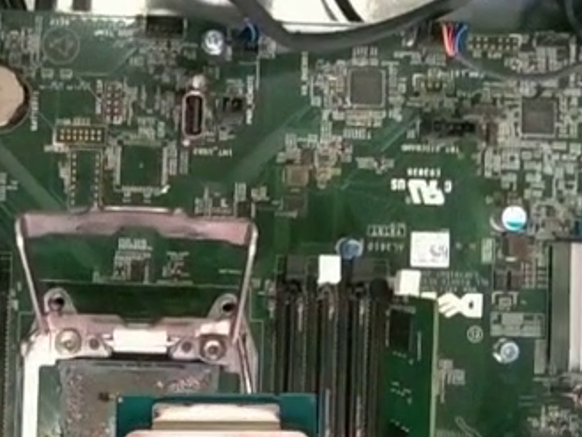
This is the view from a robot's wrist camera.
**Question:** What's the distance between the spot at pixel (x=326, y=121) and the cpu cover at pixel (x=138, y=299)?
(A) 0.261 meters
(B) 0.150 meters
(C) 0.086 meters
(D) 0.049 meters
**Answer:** C

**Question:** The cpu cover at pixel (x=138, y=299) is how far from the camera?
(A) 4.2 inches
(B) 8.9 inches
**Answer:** B

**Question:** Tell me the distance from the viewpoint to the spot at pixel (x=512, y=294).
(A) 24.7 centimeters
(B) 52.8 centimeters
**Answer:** A

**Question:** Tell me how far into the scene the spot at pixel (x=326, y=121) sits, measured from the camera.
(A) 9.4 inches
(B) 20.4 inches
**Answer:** A

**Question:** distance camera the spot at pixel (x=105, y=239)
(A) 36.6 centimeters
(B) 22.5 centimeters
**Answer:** B

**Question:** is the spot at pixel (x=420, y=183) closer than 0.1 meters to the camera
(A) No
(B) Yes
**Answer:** A

